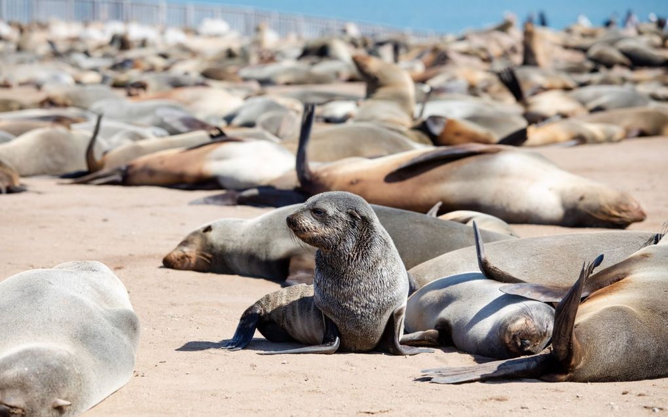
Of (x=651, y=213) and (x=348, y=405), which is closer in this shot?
(x=348, y=405)

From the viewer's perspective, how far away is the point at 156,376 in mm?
6973

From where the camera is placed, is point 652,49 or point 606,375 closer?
point 606,375

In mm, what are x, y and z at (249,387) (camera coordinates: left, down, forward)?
(297, 627, 6719)

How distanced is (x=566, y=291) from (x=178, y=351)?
1613 mm

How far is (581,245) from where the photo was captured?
954 cm

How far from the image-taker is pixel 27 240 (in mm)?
12656

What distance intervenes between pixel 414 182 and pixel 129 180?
523cm

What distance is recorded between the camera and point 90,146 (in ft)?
62.9

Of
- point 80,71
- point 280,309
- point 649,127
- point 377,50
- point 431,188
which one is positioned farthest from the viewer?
point 377,50

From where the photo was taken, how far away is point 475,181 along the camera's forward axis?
14117 millimetres

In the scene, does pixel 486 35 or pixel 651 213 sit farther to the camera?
pixel 486 35

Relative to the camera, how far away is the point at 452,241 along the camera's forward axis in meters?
10.9

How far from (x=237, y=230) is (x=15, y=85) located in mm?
29547

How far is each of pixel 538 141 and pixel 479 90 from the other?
41.3ft

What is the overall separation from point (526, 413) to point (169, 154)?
13000 millimetres

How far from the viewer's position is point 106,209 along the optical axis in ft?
51.7

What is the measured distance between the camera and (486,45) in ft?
192

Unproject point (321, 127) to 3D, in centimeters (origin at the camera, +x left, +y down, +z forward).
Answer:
(16, -110, 2600)

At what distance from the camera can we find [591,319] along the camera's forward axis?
704cm

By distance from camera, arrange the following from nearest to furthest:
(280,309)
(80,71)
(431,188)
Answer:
(280,309) < (431,188) < (80,71)

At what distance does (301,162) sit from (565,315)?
881 cm

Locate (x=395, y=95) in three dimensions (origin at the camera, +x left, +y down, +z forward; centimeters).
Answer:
(-81, -150, 2555)
